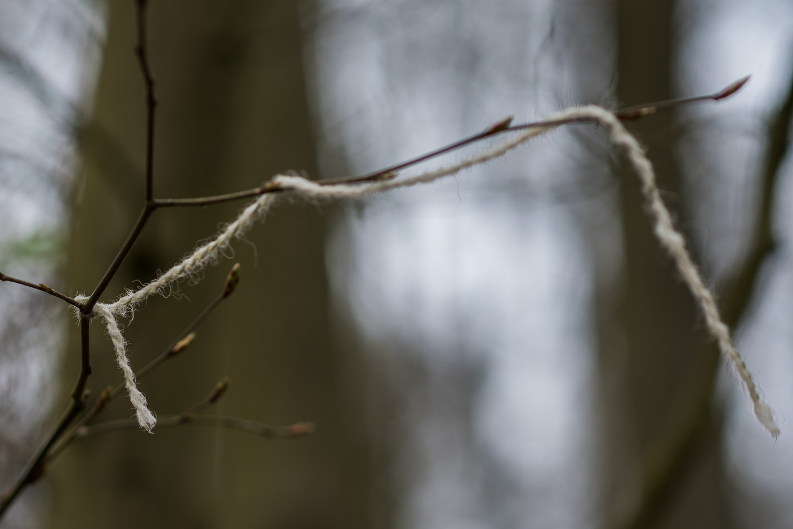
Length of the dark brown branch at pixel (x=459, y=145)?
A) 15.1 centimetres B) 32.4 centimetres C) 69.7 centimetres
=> A
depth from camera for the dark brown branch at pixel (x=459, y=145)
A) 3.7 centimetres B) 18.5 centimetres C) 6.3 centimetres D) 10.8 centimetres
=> B
